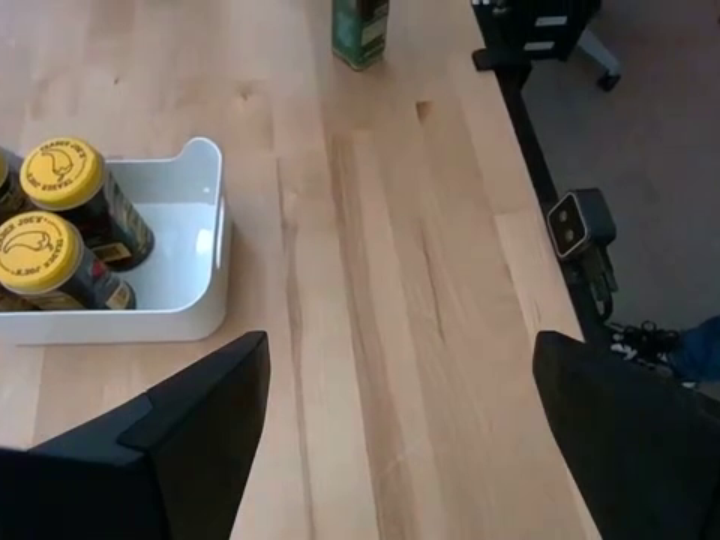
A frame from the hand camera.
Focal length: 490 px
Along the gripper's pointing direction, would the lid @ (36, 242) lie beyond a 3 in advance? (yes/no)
yes
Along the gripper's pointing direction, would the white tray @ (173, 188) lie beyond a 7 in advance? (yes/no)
yes
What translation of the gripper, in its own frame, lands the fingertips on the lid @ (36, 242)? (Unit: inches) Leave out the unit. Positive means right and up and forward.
[-8, -1, 7]
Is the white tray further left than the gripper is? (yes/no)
yes
